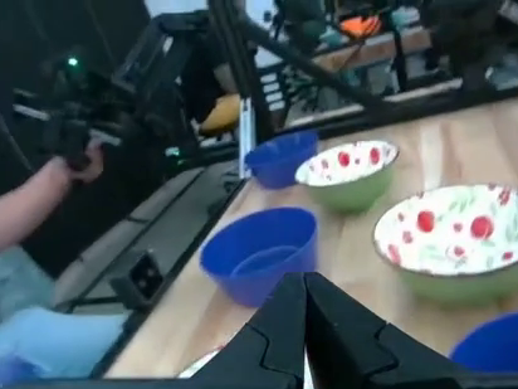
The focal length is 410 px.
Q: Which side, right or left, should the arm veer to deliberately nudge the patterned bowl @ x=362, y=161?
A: right
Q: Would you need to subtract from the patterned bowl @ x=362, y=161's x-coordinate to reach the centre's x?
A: yes
